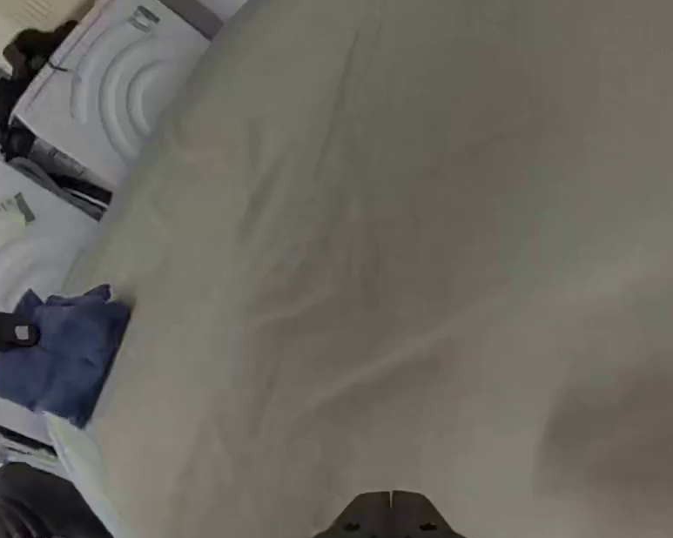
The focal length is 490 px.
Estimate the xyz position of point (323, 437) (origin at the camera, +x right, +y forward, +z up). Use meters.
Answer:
(-0.008, 0.252, -0.089)

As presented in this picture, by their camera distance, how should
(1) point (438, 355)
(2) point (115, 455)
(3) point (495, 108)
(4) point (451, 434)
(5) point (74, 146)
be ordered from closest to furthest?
(4) point (451, 434) → (1) point (438, 355) → (3) point (495, 108) → (2) point (115, 455) → (5) point (74, 146)

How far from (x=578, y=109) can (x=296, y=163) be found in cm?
25.7

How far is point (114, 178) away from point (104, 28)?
43.9 cm

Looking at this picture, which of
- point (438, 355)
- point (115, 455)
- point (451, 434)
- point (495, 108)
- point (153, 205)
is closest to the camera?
point (451, 434)

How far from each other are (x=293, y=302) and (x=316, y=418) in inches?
3.57

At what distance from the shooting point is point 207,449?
32.8 cm

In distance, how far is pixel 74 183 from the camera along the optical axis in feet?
3.941

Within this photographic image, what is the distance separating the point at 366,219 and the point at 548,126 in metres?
0.127

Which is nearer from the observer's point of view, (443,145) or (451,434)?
(451,434)

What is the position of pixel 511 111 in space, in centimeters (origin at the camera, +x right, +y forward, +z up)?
(9.9, 26.3, 9.1)

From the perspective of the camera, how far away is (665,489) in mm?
124

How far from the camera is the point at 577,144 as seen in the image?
0.216 meters

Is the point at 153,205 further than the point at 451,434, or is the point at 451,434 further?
the point at 153,205

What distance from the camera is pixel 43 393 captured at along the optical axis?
0.547 m

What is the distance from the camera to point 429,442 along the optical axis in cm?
20.2

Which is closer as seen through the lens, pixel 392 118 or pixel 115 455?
pixel 392 118

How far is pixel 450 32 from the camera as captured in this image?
35.8cm

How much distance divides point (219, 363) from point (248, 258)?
92mm

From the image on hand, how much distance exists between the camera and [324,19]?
623mm

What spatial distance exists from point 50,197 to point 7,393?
0.681 m

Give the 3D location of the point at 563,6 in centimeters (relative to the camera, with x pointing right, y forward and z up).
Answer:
(14.5, 27.5, 17.6)

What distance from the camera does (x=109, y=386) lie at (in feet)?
1.746
